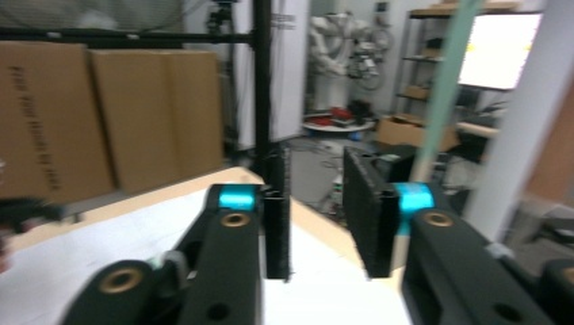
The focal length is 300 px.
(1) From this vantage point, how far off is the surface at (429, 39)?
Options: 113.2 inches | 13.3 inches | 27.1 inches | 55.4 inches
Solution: 113.2 inches
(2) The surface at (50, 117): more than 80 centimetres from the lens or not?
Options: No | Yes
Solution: Yes
